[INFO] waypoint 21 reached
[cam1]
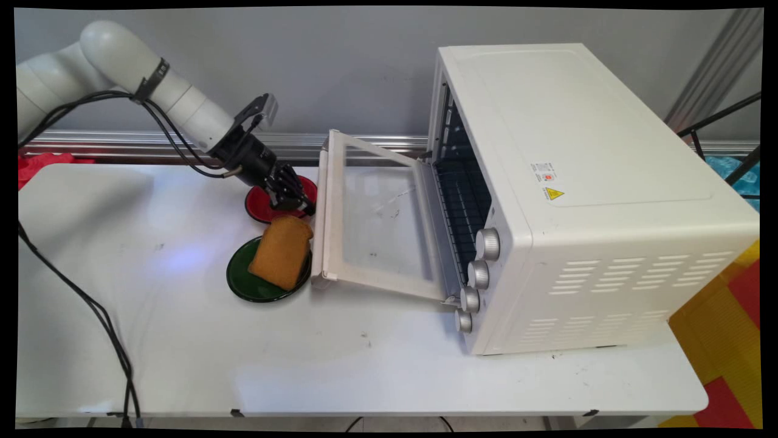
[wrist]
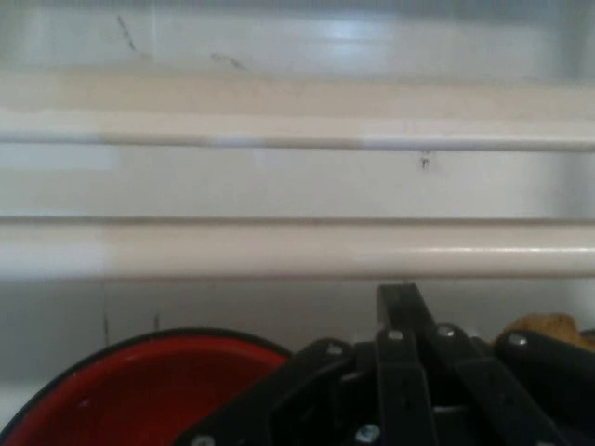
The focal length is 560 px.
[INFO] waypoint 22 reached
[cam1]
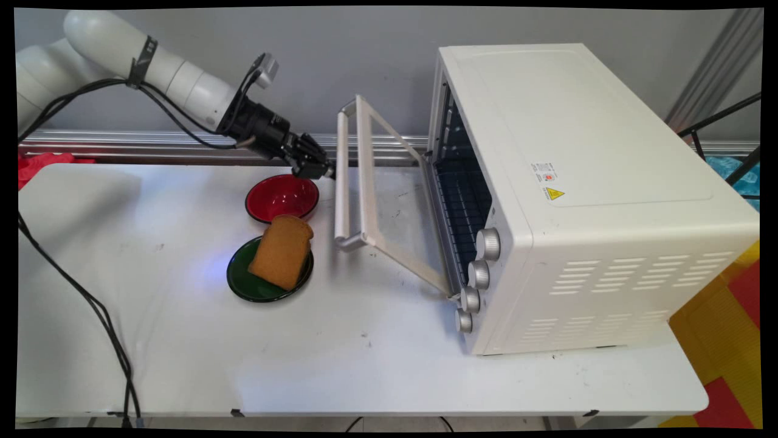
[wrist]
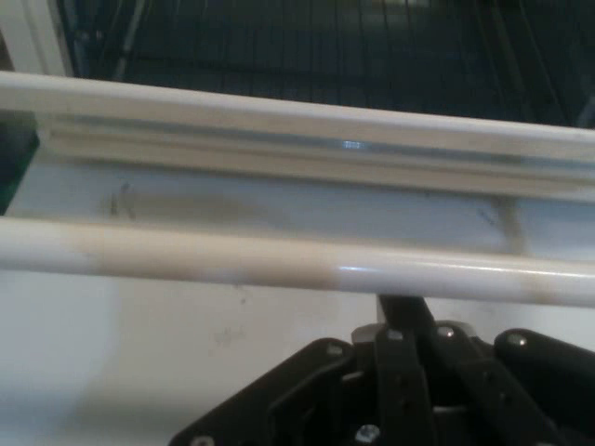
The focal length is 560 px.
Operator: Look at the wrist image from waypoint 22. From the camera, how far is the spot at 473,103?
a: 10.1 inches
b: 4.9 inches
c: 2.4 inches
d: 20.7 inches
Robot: d
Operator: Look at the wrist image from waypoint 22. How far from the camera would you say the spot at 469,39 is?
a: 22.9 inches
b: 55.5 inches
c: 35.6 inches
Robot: a
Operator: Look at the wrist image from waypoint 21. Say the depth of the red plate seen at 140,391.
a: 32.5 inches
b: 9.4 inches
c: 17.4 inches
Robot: b
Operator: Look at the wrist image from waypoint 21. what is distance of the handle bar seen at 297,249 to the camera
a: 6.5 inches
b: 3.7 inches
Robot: a
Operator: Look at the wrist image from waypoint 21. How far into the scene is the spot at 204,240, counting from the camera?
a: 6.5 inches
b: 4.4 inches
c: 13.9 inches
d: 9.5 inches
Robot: a
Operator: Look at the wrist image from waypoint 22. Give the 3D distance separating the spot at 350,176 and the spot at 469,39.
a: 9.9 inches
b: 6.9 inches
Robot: a
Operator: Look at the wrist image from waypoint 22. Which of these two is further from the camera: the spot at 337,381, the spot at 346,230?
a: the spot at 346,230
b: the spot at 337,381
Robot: a
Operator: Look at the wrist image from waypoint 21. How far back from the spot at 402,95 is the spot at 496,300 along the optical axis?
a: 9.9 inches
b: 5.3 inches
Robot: b
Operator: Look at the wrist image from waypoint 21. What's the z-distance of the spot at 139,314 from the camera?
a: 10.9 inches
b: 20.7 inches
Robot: a
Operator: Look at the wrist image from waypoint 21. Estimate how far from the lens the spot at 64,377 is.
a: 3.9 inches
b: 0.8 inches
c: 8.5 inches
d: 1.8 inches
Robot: c
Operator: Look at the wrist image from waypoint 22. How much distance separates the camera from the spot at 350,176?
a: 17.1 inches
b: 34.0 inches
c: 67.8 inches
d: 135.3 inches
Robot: a
